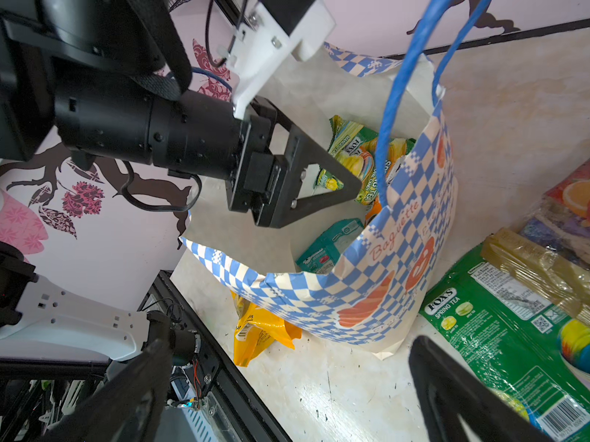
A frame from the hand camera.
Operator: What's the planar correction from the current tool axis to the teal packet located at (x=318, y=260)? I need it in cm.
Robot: You'd move 4.5cm to the right and 17.8cm down.
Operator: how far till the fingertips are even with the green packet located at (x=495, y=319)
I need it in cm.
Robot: About 12.9cm, forward only.
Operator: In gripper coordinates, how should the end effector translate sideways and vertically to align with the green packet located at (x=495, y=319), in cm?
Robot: Shift 21.9cm to the right and 12.8cm down.
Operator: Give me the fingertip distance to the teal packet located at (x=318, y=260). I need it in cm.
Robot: Approximately 34.8cm.
